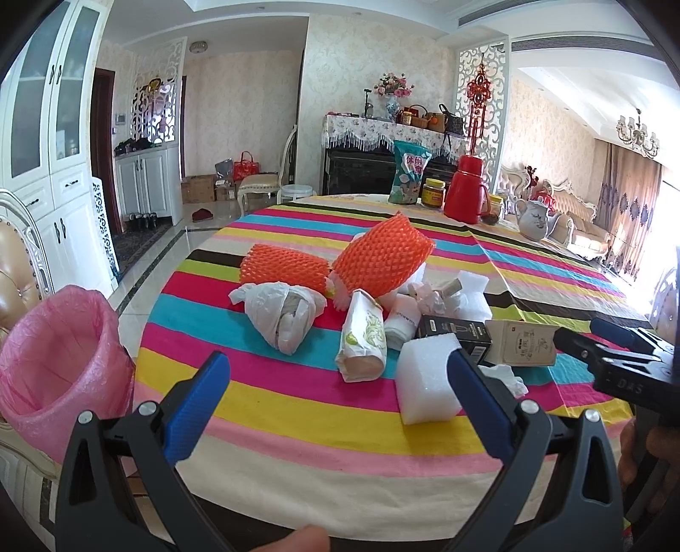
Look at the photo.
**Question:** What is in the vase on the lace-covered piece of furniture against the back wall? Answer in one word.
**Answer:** Flowers

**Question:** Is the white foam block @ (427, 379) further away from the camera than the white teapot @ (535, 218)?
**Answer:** No

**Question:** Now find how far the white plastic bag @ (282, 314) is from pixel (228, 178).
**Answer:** Around 393.5 centimetres

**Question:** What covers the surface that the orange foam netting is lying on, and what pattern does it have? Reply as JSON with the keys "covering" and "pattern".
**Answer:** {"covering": "tablecloth", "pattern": "striped"}

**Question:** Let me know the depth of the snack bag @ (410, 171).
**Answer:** Around 84.6 centimetres

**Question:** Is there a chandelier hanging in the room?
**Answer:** Yes, there is.

